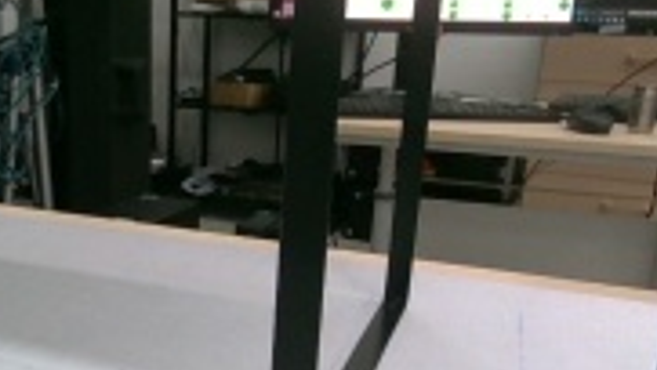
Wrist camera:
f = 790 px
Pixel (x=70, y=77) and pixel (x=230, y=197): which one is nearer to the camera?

pixel (x=70, y=77)

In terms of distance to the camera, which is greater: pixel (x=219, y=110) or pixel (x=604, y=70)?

pixel (x=219, y=110)

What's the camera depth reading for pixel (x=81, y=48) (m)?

2.44 meters

